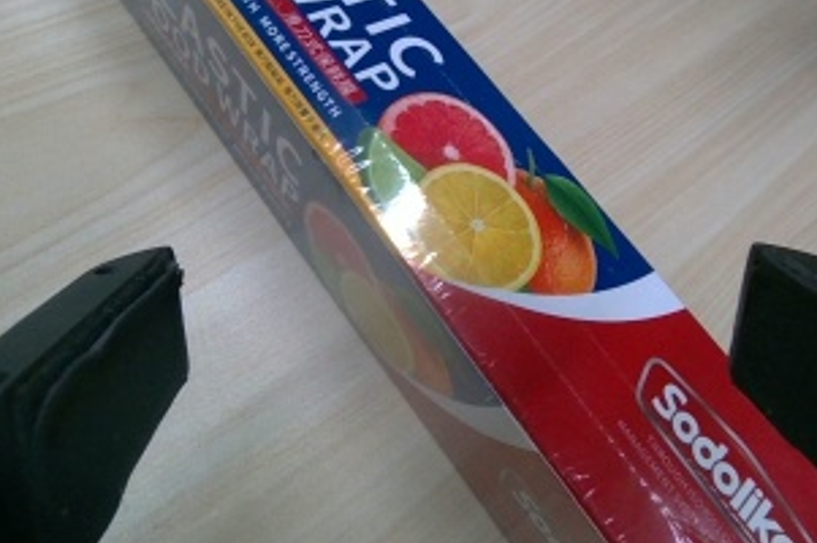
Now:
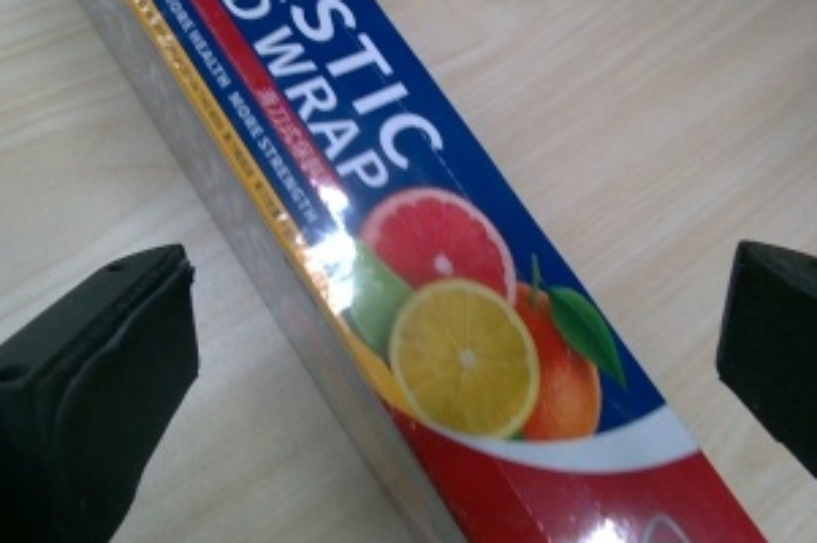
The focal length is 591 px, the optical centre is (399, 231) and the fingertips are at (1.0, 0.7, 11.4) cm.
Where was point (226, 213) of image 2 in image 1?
[251, 142]
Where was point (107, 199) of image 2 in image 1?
[138, 145]
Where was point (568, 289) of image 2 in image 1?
[561, 177]
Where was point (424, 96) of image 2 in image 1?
[425, 23]
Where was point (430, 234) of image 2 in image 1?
[438, 128]
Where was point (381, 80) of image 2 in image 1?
[387, 10]
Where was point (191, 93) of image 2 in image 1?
[225, 19]
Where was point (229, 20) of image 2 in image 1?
out of view
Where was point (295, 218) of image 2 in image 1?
[321, 114]
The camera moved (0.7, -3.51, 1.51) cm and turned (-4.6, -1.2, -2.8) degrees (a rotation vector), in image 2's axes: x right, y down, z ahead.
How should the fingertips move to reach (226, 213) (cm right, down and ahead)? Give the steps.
Same point in image 1: (251, 142)
Lens distortion: small
Corrected for the turn = (251, 142) rotated by (4.6, 1.2, 2.8) degrees = (268, 86)
Shift in y = 86 − 213 = -127 px
Pixels from centre = 86 − 231 = -145 px
Depth = (focal length × move down − pixels from centre × move ahead) ÷ shift = (591 × (-3.51) − (-145) × 1.51) ÷ (-127) = (-2074.41 − (-218.95)) ÷ (-127) = -1855.46 ÷ (-127) = 14.6 cm
Right of the camera = (x − centre x) × depth ÷ focal length = (226 − 399) × 14.6 ÷ 591 = -4.3 cm
Down from the camera = (y − centre y) × depth ÷ focal length = (213 − 231) × 14.6 ÷ 591 = -0.4 cm
From the fingertips = (right, down, depth) − fingertips = (-4.3, -0.4, 14.6) − (1.0, 0.7, 11.4) = (-5.3, -1.1, 3.2) cm
Between the fingers? no
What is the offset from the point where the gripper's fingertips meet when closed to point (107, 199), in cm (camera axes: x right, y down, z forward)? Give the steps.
Same point in image 1: (138, 145)
Lens distortion: small
Corrected for the turn = (138, 145) rotated by (4.6, 1.2, 2.8) degrees = (154, 84)
Shift in y = 84 − 199 = -115 px
Pixels from centre = 84 − 231 = -147 px
Depth = (focal length × move down − pixels from centre × move ahead) ÷ shift = (591 × (-3.51) − (-147) × 1.51) ÷ (-115) = (-2074.41 − (-221.97)) ÷ (-115) = -1852.44 ÷ (-115) = 16.1 cm
Right of the camera = (x − centre x) × depth ÷ focal length = (107 − 399) × 16.1 ÷ 591 = -8.0 cm
Down from the camera = (y − centre y) × depth ÷ focal length = (199 − 231) × 16.1 ÷ 591 = -0.9 cm
From the fingertips = (right, down, depth) − fingertips = (-8.0, -0.9, 16.1) − (1.0, 0.7, 11.4) = (-9.0, -1.6, 4.7) cm
Between the fingers? no
